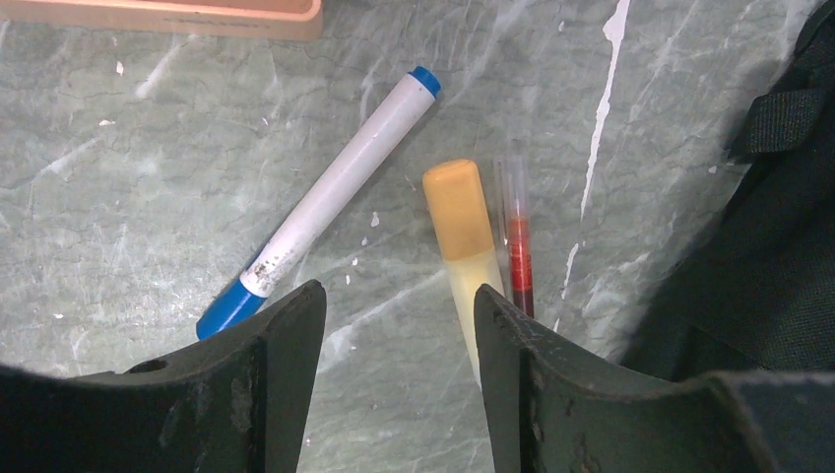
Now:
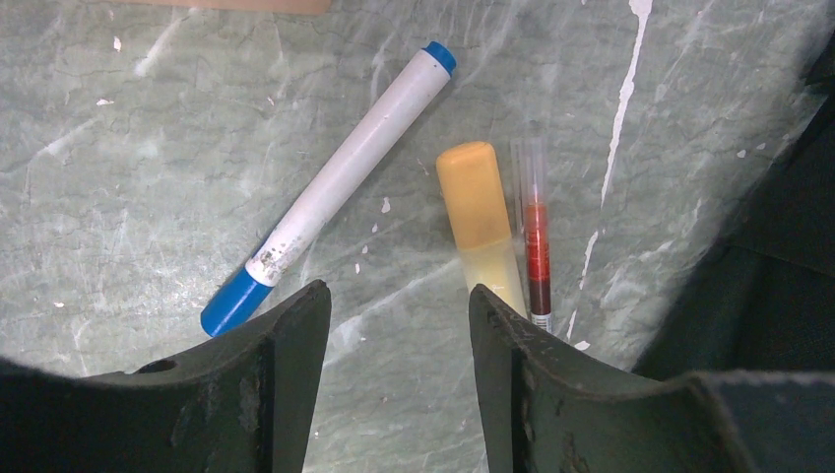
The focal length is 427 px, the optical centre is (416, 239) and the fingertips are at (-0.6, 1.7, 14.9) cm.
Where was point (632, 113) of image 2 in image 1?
[608, 132]
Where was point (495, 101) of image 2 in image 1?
[478, 121]
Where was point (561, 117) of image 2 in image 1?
[541, 136]
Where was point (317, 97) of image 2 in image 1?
[309, 117]
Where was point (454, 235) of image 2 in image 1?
[440, 247]
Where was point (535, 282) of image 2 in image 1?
[518, 292]
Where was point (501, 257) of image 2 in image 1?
[485, 269]
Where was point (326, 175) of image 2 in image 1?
[318, 191]
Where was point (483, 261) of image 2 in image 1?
[468, 272]
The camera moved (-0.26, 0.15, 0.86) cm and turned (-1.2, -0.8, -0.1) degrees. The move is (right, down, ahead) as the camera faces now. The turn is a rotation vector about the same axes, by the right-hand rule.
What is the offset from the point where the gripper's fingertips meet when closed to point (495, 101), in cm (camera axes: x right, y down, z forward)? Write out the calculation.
Same point in image 1: (478, 121)
Lens distortion: small
Corrected for the turn = (478, 121) rotated by (1.2, 0.8, 0.1) degrees = (485, 111)
Parallax in x = 485 - 495 = -10 px
Pixels from centre = 485 - 416 = 69 px
Depth = (focal length · move right - pixels from centre · move ahead) / parallax = (427 · (-0.26) - 69 · 0.86) / (-10) = (-111.02 - 59.34) / (-10) = -170.36 / (-10) = 17.0 cm
Right of the camera = (x - centre x) · depth / focal length = (495 - 416) · 17.0 / 427 = 3.1 cm
Down from the camera = (y - centre y) · depth / focal length = (101 - 239) · 17.0 / 427 = -5.5 cm
From the fingertips = (right, down, depth) - fingertips = (3.1, -5.5, 17.0) - (-0.6, 1.7, 14.9) = (3.7, -7.2, 2.1) cm
If I closed now, would that point be between the fingertips? no
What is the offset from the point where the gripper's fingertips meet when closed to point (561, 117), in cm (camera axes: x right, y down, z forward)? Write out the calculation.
Same point in image 1: (541, 136)
Lens distortion: small
Corrected for the turn = (541, 136) rotated by (1.2, 0.8, 0.1) degrees = (548, 126)
Parallax in x = 548 - 561 = -13 px
Pixels from centre = 548 - 416 = 132 px
Depth = (focal length · move right - pixels from centre · move ahead) / parallax = (427 · (-0.26) - 132 · 0.86) / (-13) = (-111.02 - 113.52) / (-13) = -224.54 / (-13) = 17.3 cm
Right of the camera = (x - centre x) · depth / focal length = (561 - 416) · 17.3 / 427 = 5.9 cm
Down from the camera = (y - centre y) · depth / focal length = (117 - 239) · 17.3 / 427 = -4.9 cm
From the fingertips = (right, down, depth) - fingertips = (5.9, -4.9, 17.3) - (-0.6, 1.7, 14.9) = (6.5, -6.6, 2.4) cm
If I closed now, would that point be between the fingertips? no
